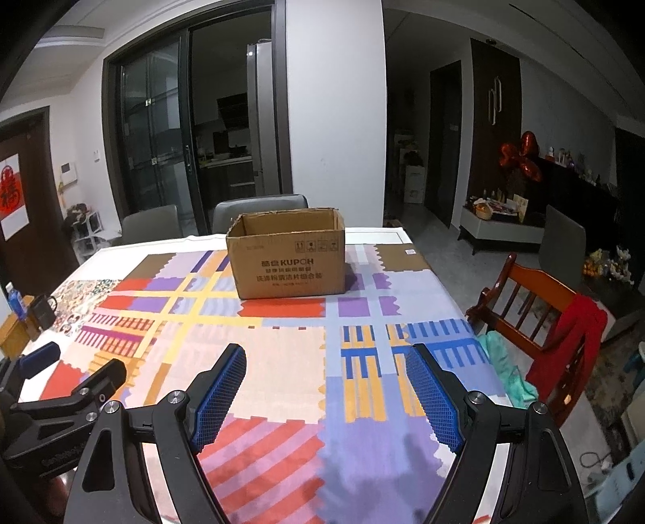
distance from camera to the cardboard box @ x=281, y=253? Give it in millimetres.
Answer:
478 millimetres
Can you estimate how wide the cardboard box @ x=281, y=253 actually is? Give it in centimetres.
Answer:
23.2 centimetres
